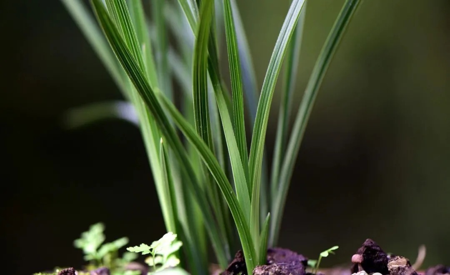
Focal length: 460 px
### how long the pale green sprout at (161, 252) is? Report lengths in cm. Digits only.
3.5

